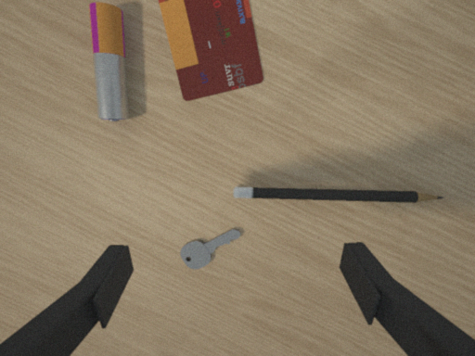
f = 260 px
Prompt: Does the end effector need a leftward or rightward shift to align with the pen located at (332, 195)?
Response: Easy: right.

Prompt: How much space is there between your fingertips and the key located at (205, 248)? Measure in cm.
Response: 7.3 cm in a straight line.

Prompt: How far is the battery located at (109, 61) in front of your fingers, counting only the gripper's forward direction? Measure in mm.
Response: I'd say 74 mm.

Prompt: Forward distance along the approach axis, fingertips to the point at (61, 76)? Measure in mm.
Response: Roughly 95 mm.

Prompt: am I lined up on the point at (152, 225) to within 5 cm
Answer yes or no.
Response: No.

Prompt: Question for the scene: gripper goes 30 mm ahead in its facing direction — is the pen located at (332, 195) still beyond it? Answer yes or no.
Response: Yes.

